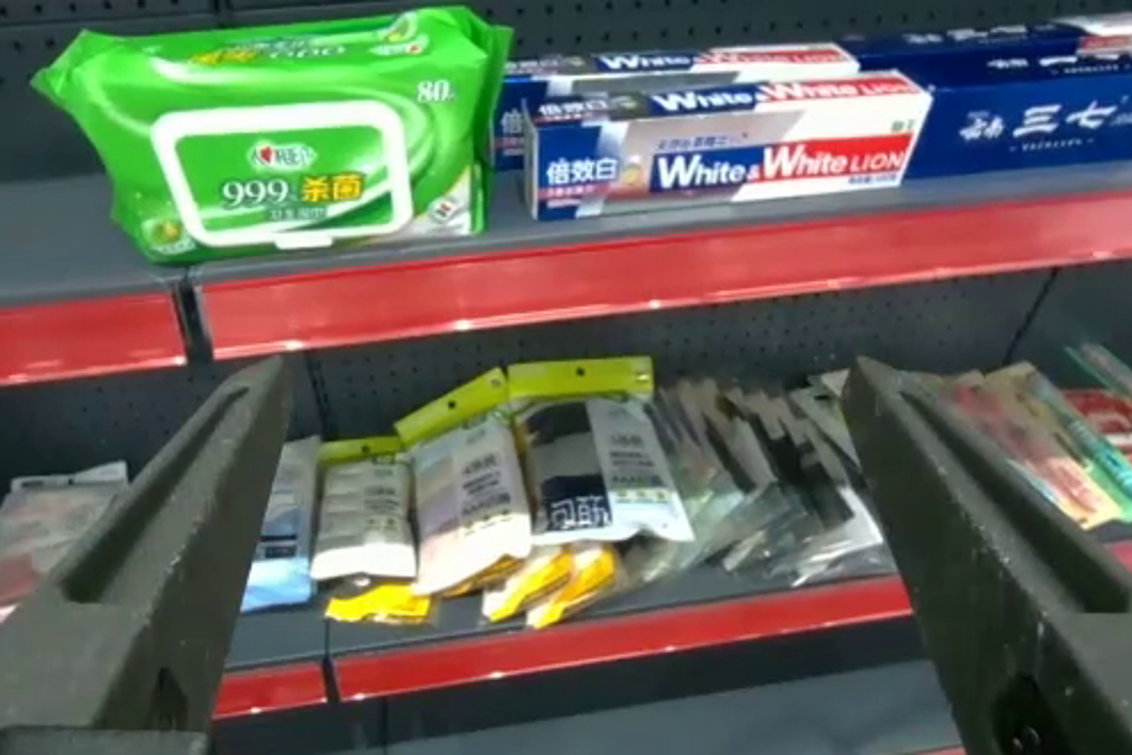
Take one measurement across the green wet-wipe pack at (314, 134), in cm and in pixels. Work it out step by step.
True size ≈ 18.8 cm
Edges: (97, 150), (492, 122)
Size in the image = sqrt((492 - 97)^2 + (150 - 122)^2) = 396 px
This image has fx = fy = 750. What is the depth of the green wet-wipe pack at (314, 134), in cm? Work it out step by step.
Depth = focal length * true size / size in the image = 750 * 18.8 / 396 = 35.6 cm
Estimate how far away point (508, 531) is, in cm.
68.0
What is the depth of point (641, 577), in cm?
68.1
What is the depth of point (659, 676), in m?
1.030
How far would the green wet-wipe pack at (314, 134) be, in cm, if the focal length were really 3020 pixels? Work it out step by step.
Depth = focal length * true size / size in the image = 3020 * 18.8 / 396 = 143.4 cm
